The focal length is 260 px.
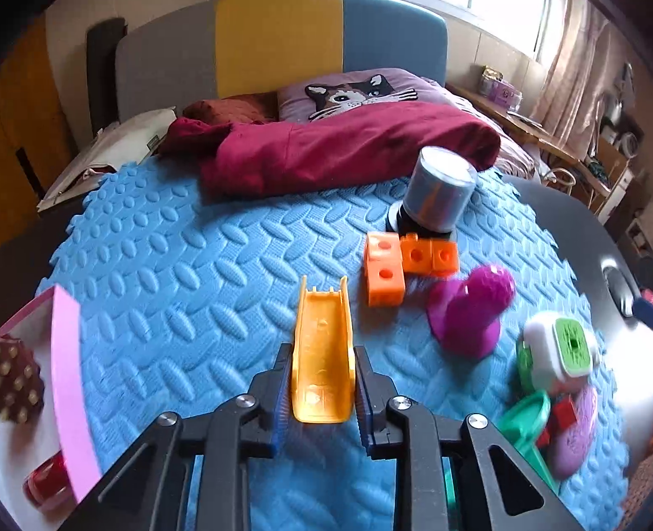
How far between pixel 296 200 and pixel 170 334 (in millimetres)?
137

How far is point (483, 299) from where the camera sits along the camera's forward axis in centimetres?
11.7

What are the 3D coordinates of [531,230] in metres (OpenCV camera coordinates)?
(0.234, -0.046, 0.224)

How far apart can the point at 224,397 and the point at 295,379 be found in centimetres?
4.6

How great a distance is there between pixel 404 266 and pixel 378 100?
499mm

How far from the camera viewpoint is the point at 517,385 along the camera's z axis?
0.389ft

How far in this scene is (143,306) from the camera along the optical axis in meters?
0.136

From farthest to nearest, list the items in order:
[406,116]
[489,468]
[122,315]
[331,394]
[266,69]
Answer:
[266,69] > [406,116] > [122,315] > [331,394] > [489,468]

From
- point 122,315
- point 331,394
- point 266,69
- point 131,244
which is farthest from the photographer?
point 266,69

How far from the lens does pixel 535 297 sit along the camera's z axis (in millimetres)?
165

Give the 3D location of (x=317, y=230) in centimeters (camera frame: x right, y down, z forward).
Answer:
(-0.6, -2.5, 18.5)

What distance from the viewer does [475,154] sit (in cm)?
22.8

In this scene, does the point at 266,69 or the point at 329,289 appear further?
the point at 266,69

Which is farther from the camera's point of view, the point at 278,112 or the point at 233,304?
the point at 278,112

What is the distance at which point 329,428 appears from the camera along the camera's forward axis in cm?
10.5

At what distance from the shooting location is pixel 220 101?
395mm

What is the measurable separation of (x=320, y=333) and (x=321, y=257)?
0.064 metres

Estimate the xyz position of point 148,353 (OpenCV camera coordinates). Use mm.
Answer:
(-104, 50, 118)

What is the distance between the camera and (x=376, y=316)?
0.475ft

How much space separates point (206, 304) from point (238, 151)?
0.408ft

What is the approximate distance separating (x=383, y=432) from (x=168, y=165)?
12.65 inches

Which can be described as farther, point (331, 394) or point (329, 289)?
point (329, 289)

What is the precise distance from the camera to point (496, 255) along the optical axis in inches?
7.46
